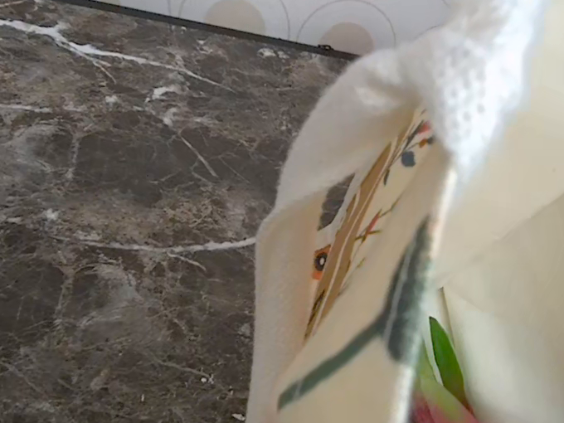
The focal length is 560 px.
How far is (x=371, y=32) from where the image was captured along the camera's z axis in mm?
554

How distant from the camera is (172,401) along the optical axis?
0.314 metres

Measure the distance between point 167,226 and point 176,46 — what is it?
0.567ft

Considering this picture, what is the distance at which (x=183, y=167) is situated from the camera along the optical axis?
0.411m

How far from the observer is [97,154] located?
402 millimetres

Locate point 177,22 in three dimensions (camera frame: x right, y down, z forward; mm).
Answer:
(-87, -154, 503)

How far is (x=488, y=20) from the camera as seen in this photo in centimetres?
7.7

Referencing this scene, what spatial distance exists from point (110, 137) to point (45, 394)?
0.572 feet

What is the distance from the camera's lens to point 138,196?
38.8 centimetres

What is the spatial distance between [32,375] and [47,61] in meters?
0.231

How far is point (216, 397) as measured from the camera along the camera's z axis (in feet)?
1.047

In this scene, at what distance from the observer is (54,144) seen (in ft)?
1.311

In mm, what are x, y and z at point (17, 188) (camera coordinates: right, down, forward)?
(-163, -13, 373)

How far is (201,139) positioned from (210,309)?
133 mm

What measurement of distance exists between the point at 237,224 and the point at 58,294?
0.381 ft

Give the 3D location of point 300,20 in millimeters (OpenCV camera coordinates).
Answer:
(21, -173, 544)

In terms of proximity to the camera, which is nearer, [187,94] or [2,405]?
[2,405]

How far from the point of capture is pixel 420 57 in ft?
0.261

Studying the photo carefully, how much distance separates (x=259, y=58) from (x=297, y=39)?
0.078m
